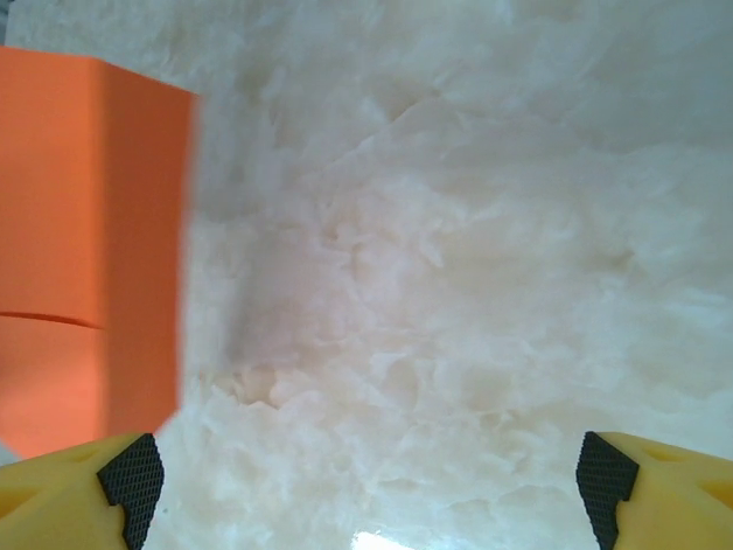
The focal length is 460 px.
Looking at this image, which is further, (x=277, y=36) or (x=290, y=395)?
(x=277, y=36)

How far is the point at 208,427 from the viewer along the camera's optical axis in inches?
12.40

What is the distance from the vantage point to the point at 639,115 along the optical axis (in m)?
0.197

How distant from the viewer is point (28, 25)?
0.569 meters

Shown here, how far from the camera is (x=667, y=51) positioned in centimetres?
19.4

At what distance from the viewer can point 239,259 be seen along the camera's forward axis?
318 mm

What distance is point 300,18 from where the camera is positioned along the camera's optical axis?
31.5 centimetres

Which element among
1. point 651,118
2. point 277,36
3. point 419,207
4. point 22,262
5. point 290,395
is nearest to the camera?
point 22,262

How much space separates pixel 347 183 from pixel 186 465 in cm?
22.8

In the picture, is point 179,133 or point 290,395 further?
point 290,395

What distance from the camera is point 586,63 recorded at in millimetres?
211

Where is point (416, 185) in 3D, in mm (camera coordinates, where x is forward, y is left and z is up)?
(251, -27, 49)

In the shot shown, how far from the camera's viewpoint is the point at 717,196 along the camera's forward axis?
17.9cm

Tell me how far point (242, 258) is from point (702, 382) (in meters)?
0.264

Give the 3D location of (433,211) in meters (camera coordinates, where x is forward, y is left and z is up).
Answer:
(0.244, -0.036, 0.033)

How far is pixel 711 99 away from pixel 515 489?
7.23 inches

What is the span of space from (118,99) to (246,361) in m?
0.181

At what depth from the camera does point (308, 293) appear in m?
0.282

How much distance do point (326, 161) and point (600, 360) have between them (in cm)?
18.9

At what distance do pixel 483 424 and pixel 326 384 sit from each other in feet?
0.309

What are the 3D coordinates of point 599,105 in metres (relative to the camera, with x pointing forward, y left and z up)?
(0.206, -0.105, 0.076)

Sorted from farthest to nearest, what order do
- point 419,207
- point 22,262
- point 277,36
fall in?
1. point 277,36
2. point 419,207
3. point 22,262
